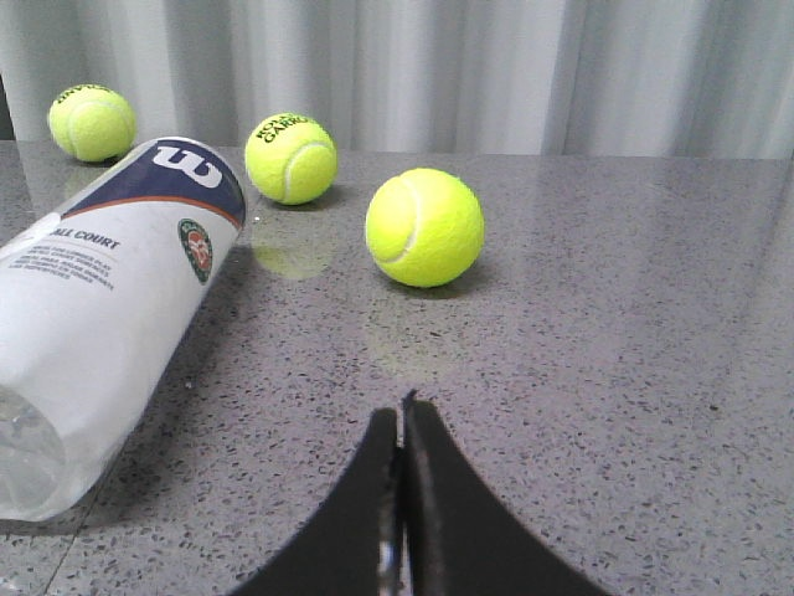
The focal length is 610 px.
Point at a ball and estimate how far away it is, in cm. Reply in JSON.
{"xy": [424, 226], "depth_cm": 31.7}
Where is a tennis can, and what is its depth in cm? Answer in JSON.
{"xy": [106, 312], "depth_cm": 20.3}
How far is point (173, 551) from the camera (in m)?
0.186
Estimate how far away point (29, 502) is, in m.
0.184
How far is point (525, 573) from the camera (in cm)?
6.4
